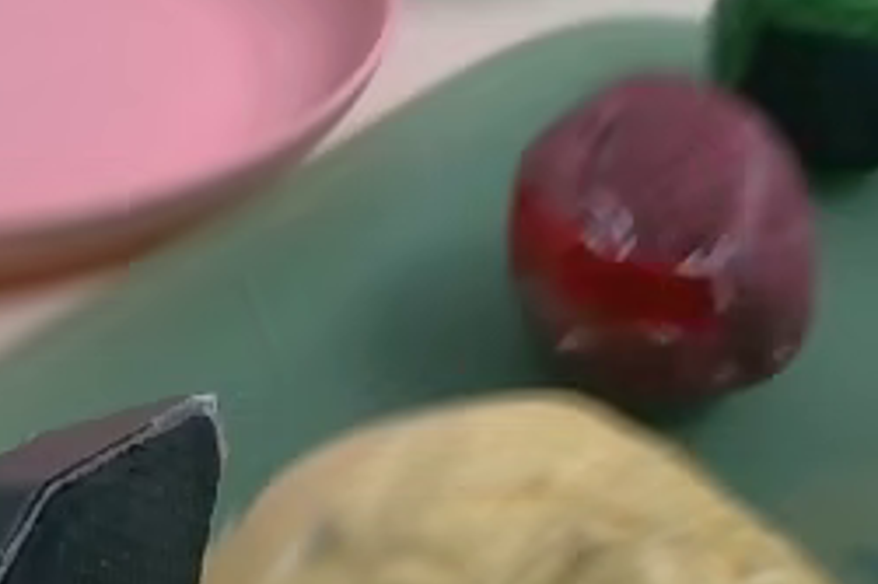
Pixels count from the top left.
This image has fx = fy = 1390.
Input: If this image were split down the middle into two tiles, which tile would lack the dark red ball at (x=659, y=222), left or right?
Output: Left.
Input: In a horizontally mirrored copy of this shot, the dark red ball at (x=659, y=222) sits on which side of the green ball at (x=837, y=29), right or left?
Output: Right.
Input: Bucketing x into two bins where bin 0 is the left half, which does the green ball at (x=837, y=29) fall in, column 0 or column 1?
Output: Column 1.
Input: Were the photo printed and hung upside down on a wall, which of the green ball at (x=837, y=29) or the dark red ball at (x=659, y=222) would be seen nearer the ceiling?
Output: The dark red ball.
